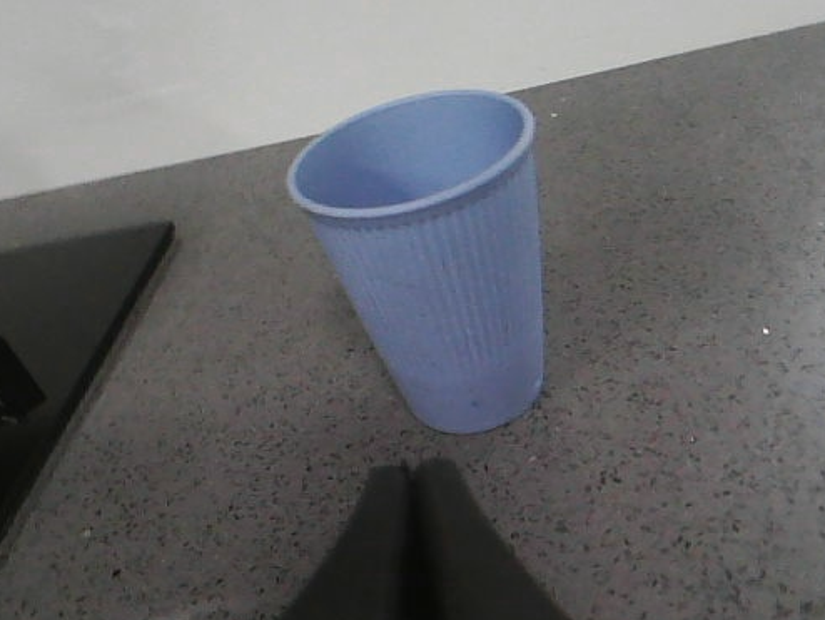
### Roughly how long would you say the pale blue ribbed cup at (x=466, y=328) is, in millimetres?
Approximately 120 millimetres.

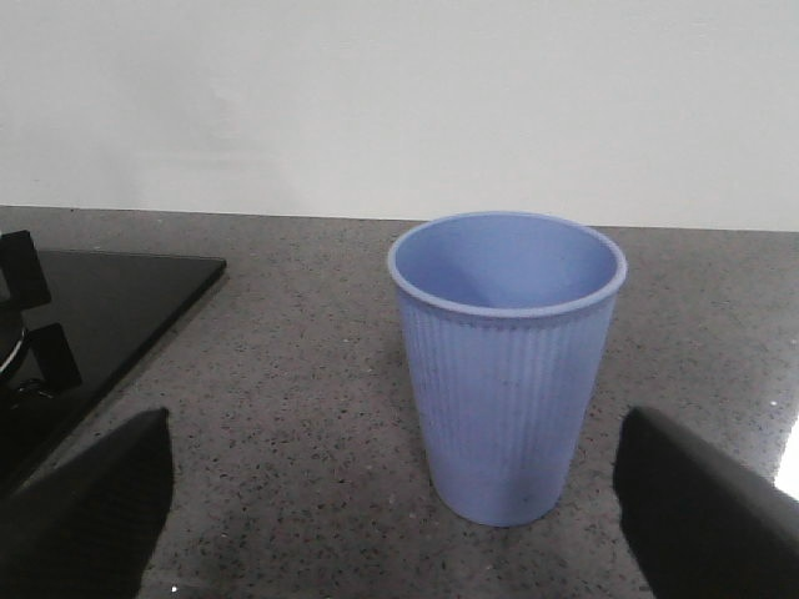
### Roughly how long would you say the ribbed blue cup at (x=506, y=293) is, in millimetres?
Approximately 119 millimetres.

